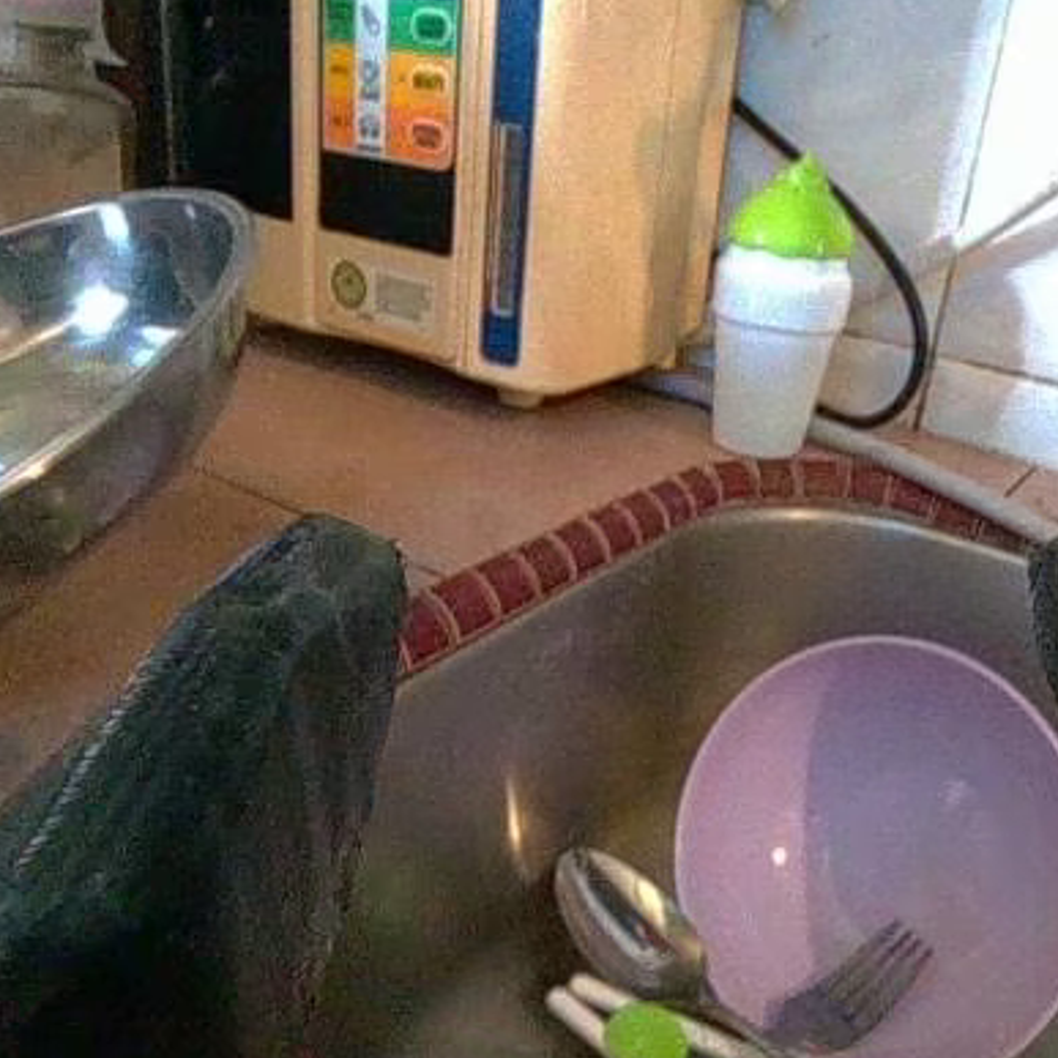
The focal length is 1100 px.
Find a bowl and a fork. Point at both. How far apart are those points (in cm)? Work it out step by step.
Bowl: pixel (878, 783), depth ~ 38.8 cm
Fork: pixel (840, 1004), depth ~ 36.8 cm
Gap across the image ~ 7.2 cm
Depth gap = 38.8 - 36.8 = 2.0 cm
Total distance = sqrt(gap across the image**2 + depth gap**2) = sqrt(7.2**2 + 2.0**2) = 7.5 cm
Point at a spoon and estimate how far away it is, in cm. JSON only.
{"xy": [627, 928], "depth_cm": 37.8}
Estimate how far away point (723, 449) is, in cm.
45.1
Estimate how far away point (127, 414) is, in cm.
19.6
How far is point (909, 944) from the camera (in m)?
0.382
